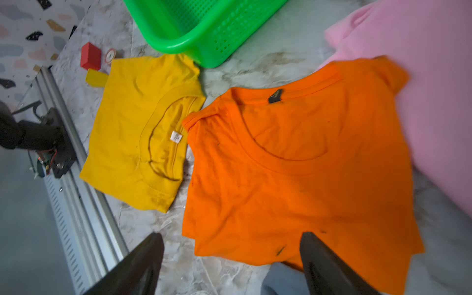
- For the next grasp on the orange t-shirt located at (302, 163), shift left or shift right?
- Horizontally, the orange t-shirt located at (302, 163) is offset from the gripper to the right.
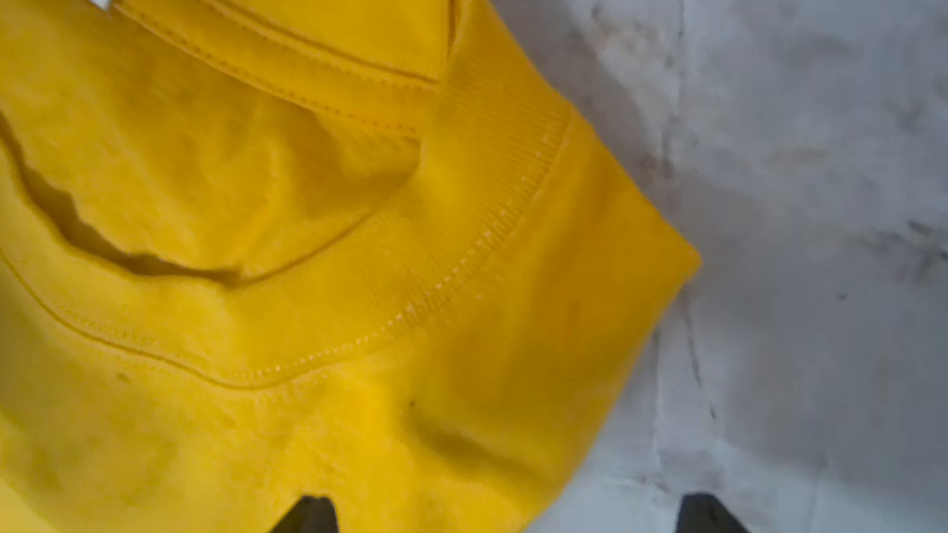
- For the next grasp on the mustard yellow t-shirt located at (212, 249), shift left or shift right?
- Horizontally, the mustard yellow t-shirt located at (212, 249) is offset from the gripper to the left.
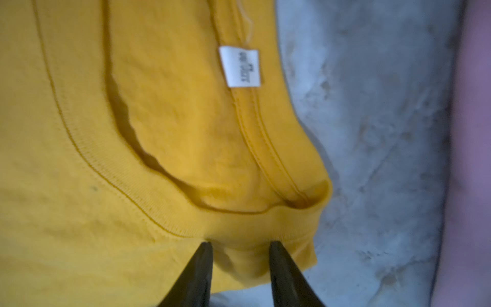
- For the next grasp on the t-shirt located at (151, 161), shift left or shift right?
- Horizontally, the t-shirt located at (151, 161) is offset from the gripper to the left.
